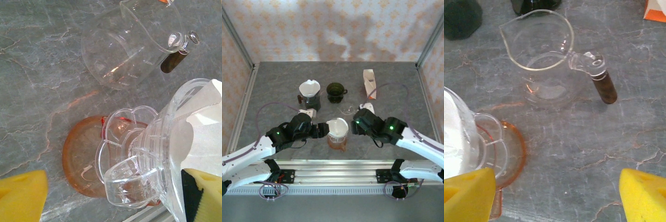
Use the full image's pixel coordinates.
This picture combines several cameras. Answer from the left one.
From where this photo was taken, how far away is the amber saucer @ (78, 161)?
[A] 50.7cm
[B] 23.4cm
B
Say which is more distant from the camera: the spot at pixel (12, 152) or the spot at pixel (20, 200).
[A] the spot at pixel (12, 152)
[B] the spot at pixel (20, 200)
A
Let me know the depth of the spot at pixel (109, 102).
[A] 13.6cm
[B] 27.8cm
B
